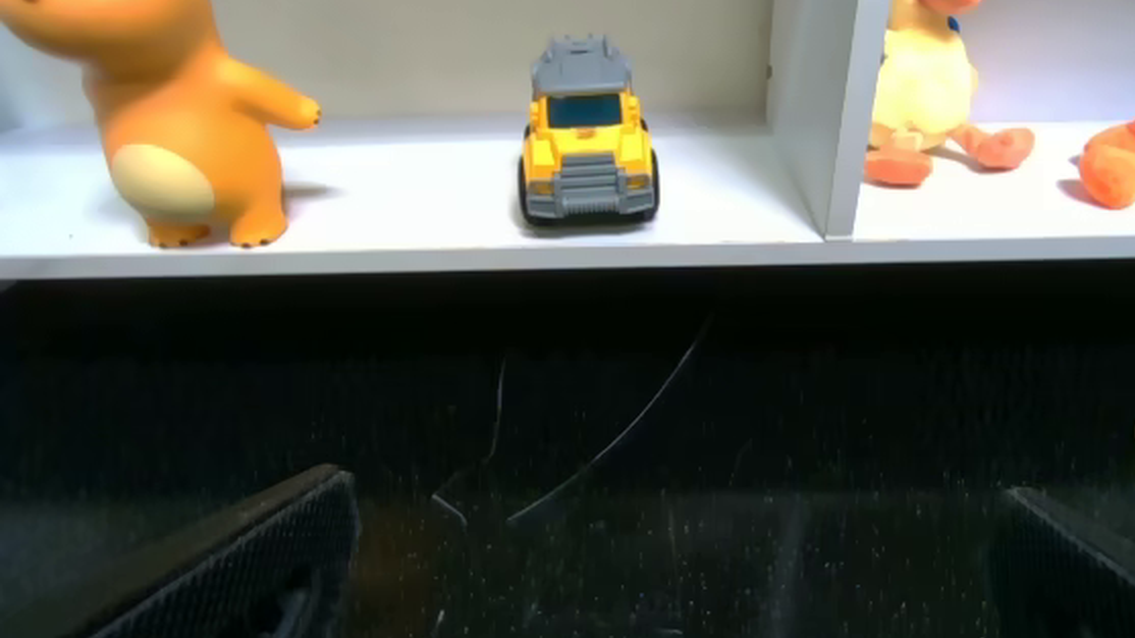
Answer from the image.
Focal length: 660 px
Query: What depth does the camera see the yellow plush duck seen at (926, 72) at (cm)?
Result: 33.5
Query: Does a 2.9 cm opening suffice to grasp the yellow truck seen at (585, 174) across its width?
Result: No.
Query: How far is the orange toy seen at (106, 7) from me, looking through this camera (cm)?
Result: 24.5
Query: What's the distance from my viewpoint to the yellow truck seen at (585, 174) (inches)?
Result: 11.1
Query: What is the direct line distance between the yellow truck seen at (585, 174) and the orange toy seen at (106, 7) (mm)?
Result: 189
